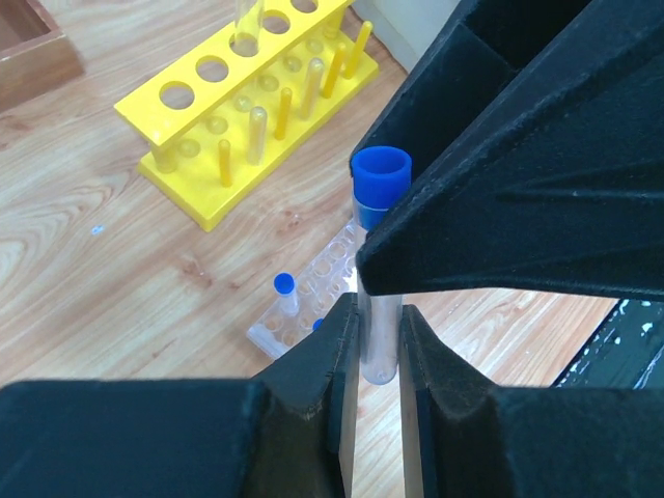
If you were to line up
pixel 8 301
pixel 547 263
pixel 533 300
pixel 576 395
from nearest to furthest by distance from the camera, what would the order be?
pixel 576 395, pixel 547 263, pixel 8 301, pixel 533 300

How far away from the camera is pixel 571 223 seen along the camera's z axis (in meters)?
0.081

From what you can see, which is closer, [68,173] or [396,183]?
[396,183]

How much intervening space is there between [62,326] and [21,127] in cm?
16.2

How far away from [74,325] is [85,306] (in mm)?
15

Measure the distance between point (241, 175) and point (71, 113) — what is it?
14.4 cm

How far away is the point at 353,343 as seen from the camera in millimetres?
111

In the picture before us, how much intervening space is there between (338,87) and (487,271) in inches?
14.66

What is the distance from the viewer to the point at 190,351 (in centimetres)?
35.5

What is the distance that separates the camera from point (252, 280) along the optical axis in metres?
0.378

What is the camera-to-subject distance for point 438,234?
0.083m

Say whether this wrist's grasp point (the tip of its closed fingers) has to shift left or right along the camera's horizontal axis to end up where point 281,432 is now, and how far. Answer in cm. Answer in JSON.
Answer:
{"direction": "left", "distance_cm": 2.1}

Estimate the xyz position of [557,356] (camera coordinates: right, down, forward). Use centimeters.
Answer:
(21.9, 10.5, 41.2)

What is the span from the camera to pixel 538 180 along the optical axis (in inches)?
2.91

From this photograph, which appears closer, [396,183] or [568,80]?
[568,80]

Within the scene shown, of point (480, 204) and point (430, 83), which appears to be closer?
point (480, 204)

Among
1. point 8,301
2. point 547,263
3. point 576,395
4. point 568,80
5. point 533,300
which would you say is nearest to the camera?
point 576,395

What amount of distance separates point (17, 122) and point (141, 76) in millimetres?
100

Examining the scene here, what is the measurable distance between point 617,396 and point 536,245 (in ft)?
0.190

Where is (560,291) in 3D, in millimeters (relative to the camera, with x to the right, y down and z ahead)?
(47, 9, 88)

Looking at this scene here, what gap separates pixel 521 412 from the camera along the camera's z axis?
0.101 ft

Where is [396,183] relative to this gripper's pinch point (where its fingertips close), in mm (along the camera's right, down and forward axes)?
(-3, -34, -57)

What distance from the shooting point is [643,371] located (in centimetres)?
42.2

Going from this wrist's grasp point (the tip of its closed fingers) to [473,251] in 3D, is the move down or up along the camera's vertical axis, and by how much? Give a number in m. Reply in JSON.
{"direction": "up", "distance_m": 0.020}

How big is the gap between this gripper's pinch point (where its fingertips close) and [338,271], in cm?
24.3

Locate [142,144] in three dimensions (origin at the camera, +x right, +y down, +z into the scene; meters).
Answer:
(-0.156, -0.087, 0.391)

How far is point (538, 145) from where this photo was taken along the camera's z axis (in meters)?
0.069
